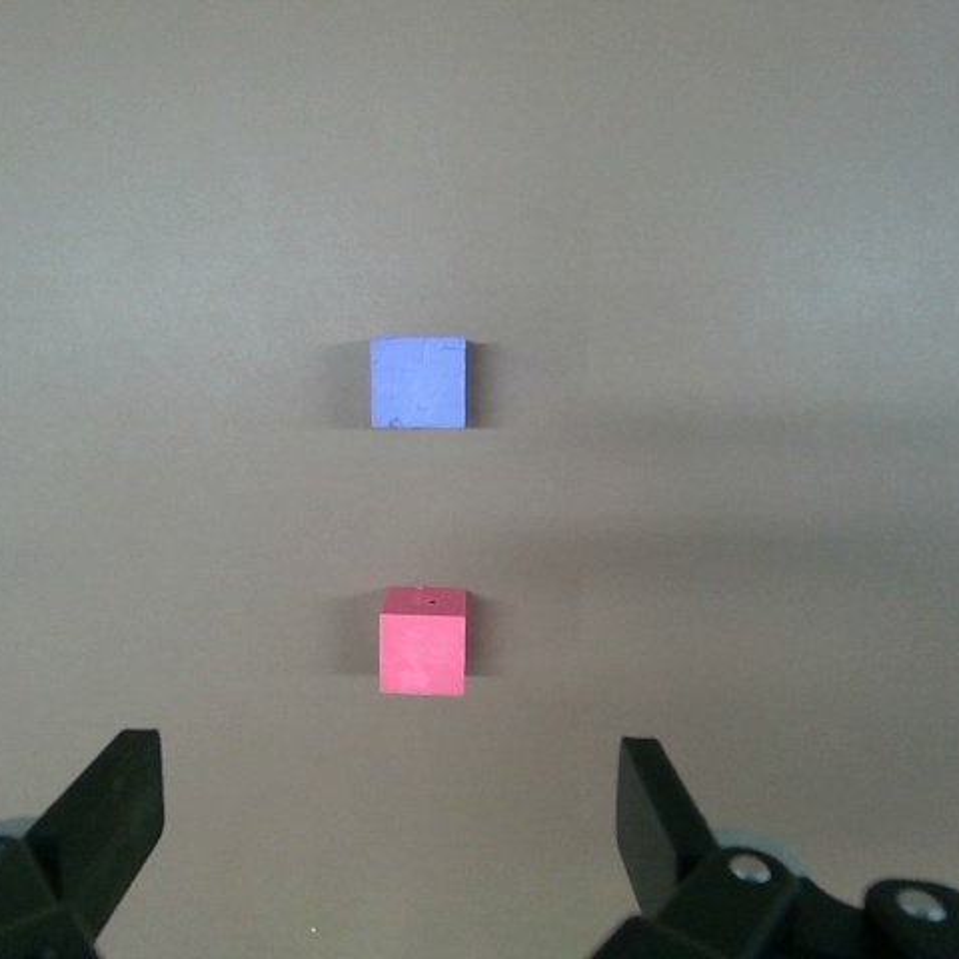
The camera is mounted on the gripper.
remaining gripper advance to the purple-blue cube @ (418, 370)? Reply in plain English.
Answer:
In the gripper's forward direction, the gap from the tips to the purple-blue cube @ (418, 370) measures 0.351 meters.
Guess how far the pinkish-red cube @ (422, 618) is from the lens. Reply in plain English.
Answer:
The pinkish-red cube @ (422, 618) has a depth from the camera of 0.536 meters.
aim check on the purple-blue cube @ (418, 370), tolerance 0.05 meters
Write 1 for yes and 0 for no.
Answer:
0
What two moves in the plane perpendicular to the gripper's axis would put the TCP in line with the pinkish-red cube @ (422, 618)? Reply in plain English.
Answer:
To center the pinkish-red cube @ (422, 618) on the tool axis, the gripper moves 0.002 meters to the left and 0.060 meters down.
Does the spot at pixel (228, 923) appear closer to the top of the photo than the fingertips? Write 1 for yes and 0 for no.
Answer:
0.
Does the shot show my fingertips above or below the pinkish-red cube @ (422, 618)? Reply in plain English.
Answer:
The fingertips appear below the pinkish-red cube @ (422, 618) in the shot.
